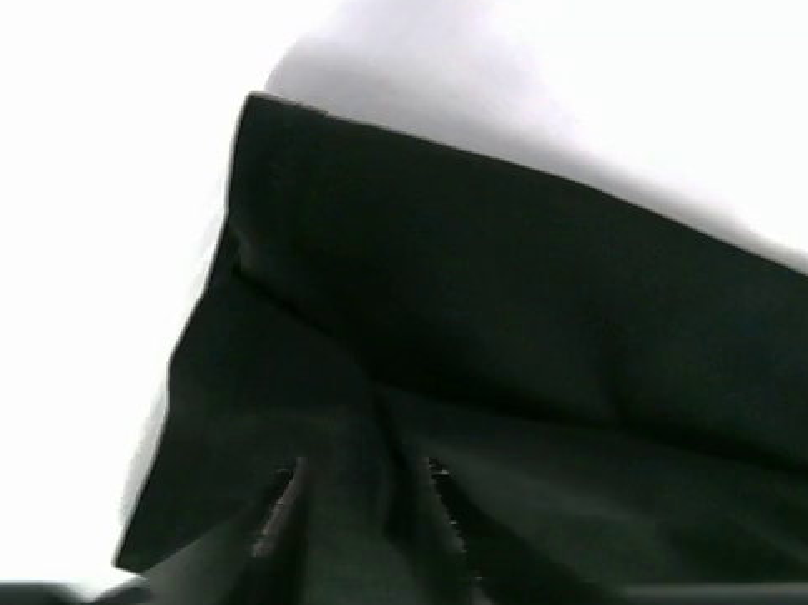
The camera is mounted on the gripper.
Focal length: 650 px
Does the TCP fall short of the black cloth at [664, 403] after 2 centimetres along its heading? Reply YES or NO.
YES.
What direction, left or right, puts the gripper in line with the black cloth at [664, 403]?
right
